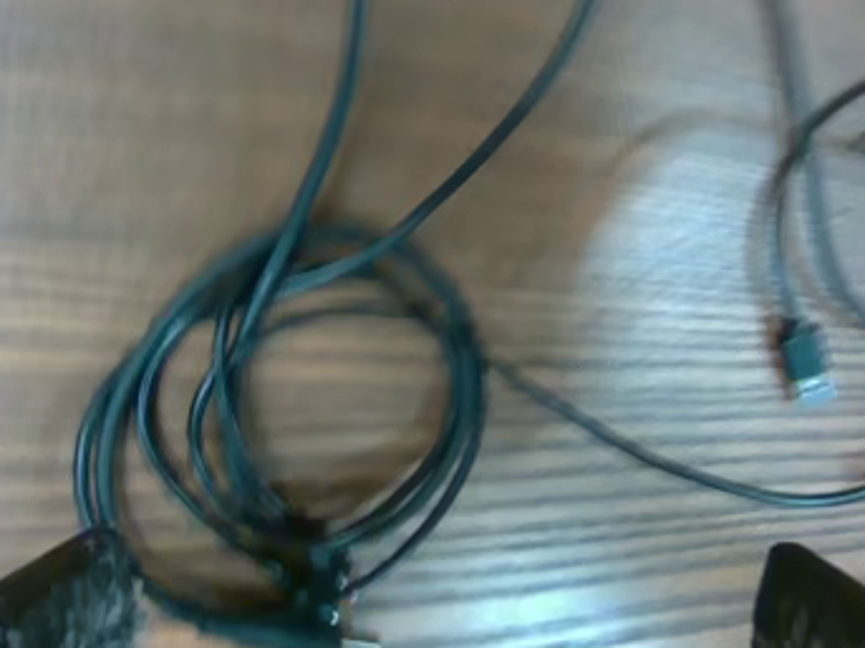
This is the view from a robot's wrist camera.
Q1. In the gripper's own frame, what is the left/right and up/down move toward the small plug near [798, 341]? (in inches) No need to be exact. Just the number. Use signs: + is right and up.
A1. [+5, -3]

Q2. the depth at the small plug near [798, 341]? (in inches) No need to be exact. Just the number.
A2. 11

